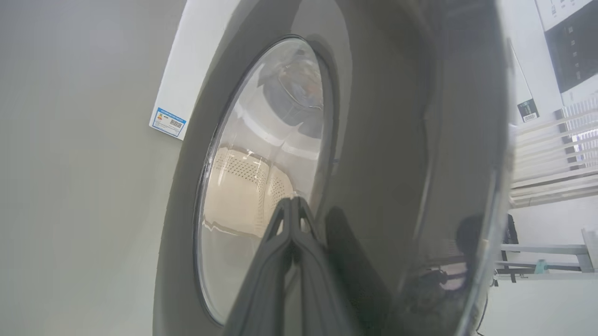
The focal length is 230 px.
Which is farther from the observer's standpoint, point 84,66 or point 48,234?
point 84,66

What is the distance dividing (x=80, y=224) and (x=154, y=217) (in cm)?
14.5

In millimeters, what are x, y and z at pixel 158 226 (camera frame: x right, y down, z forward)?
(-351, 158, 559)

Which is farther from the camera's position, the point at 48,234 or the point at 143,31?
the point at 143,31

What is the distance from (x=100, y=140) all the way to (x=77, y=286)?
0.330m

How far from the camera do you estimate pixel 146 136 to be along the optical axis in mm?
615

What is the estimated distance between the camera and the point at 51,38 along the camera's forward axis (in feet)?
1.802

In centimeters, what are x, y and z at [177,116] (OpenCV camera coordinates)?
(-28.3, -10.7, 52.6)

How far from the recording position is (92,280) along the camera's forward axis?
0.454 m

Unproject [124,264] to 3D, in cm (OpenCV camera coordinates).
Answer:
(-39.2, 22.8, 49.6)

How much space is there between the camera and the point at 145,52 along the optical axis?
0.658 metres

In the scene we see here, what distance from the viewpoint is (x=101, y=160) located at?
0.537 meters

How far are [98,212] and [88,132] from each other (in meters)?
0.200

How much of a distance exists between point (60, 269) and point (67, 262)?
1.6 cm

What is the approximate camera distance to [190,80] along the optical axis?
0.427 meters

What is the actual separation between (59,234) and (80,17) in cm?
59.6

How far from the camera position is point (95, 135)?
546 millimetres

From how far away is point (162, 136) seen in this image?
640mm

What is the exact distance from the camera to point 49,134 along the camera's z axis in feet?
1.612

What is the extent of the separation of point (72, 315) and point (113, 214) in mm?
206
